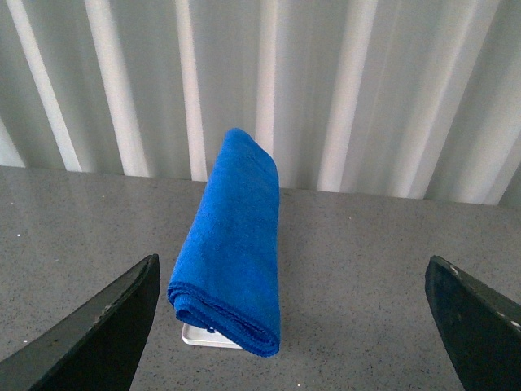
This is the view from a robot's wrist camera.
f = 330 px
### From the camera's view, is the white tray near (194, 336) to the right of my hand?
no

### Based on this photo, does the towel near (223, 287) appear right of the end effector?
no

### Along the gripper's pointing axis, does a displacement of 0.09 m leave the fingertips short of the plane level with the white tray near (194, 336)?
yes

